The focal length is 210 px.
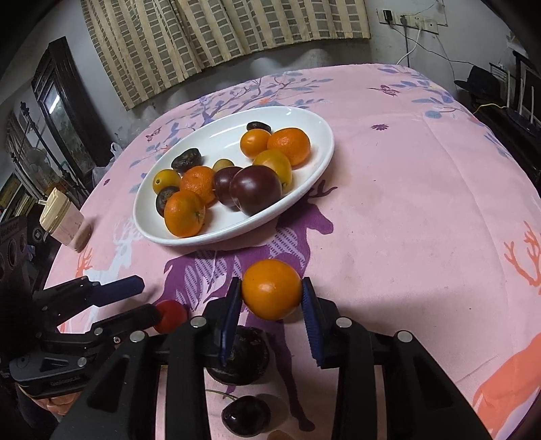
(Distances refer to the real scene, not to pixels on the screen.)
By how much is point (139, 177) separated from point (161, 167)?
0.121m

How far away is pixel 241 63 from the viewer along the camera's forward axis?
0.786 metres

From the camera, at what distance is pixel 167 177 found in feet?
0.723

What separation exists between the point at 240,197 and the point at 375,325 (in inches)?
5.16

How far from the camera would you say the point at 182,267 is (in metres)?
0.183

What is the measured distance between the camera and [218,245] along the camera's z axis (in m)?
0.185

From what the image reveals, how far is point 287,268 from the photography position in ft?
0.363

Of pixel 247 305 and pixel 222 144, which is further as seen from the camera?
pixel 222 144

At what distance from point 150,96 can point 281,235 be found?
1247 mm

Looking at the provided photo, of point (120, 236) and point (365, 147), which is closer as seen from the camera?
point (365, 147)

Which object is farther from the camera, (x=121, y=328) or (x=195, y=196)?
(x=195, y=196)

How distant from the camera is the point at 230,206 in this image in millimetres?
204

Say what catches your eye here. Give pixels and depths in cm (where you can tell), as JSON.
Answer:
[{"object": "orange fruit", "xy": [271, 289], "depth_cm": 10.2}, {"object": "red cherry tomato", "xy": [171, 315], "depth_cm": 13.3}, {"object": "wooden lid", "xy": [54, 209]}, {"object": "white oval plate", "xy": [314, 169]}]

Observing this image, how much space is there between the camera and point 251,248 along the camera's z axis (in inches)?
6.85

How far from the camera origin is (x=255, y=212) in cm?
15.7

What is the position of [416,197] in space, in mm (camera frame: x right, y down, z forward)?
(131, -30, 153)

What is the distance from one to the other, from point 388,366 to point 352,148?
0.727 feet

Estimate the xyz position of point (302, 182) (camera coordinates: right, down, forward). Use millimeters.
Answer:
(29, -46, 193)
